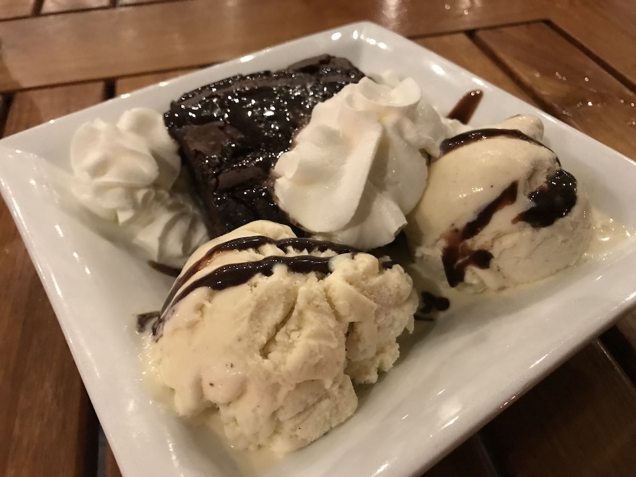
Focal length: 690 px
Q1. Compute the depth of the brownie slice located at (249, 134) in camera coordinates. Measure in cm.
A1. 24.2 centimeters

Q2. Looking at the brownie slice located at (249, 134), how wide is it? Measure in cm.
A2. 6.8 centimeters

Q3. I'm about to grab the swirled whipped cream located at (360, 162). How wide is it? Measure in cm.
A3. 5.9 centimeters

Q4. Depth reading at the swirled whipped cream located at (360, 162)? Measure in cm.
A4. 21.9 centimeters

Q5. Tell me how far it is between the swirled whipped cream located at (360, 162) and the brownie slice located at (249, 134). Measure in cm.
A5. 4.6 centimeters

